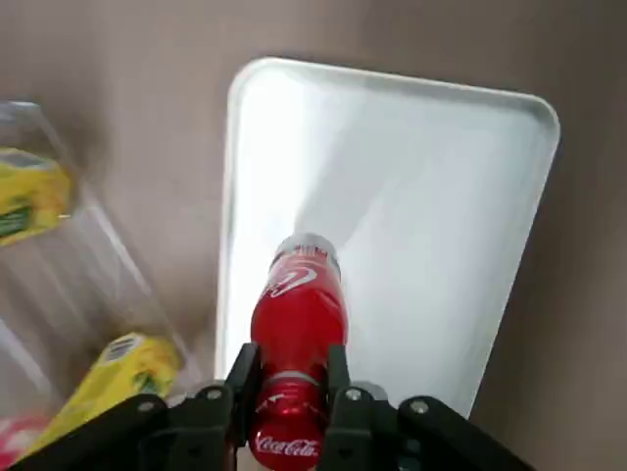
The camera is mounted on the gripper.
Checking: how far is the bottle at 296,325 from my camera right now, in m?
about 0.158 m

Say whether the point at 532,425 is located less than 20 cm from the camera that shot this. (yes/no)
no

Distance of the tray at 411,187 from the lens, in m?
about 0.326 m

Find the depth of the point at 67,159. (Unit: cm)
about 32.0 cm

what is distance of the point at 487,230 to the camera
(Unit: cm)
about 33.8 cm

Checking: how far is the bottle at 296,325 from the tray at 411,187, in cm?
about 20.7 cm

